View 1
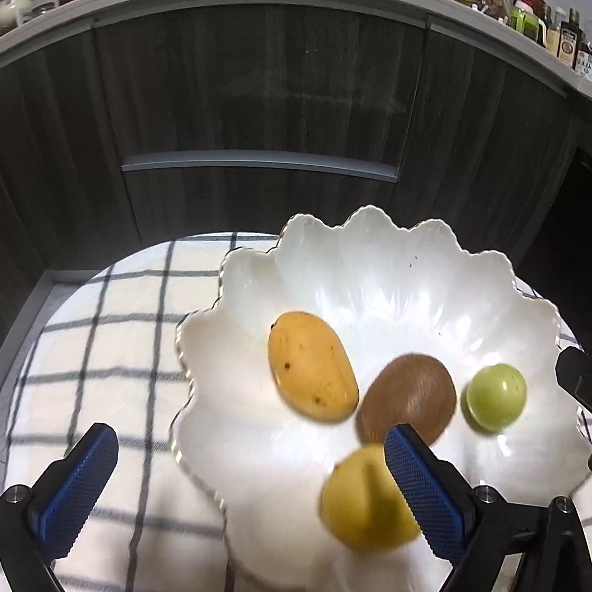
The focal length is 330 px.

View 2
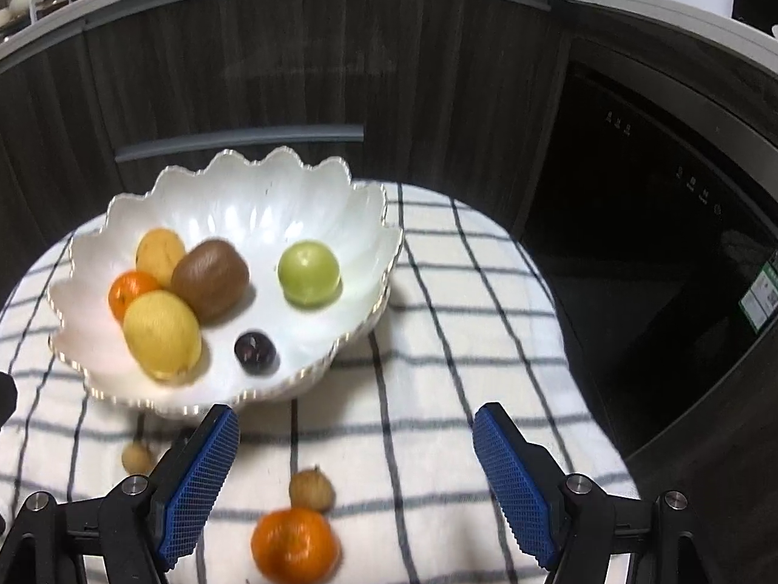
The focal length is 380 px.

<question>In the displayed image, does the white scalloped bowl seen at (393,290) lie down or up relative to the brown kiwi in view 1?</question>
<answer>Up.</answer>
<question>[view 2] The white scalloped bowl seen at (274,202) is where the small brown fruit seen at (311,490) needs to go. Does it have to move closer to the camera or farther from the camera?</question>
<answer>Farther.</answer>
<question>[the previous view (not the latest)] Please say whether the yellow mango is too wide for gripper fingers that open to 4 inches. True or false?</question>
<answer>False.</answer>
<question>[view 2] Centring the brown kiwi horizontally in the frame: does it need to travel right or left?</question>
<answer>Right.</answer>
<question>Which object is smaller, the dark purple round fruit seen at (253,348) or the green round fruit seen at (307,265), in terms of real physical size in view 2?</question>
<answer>The dark purple round fruit.</answer>
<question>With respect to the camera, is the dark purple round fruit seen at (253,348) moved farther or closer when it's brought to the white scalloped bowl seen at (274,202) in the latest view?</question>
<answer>Farther.</answer>
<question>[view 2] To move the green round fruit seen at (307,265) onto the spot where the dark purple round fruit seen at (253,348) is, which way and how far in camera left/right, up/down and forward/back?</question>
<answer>Left by 1.3 inches, down by 2.3 inches, back by 1.2 inches.</answer>
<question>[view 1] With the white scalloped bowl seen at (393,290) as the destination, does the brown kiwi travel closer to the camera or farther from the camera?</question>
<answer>Farther.</answer>
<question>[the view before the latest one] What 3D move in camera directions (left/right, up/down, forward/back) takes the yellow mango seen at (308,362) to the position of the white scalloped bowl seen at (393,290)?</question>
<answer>Right by 3.4 inches, up by 2.1 inches, forward by 2.5 inches.</answer>
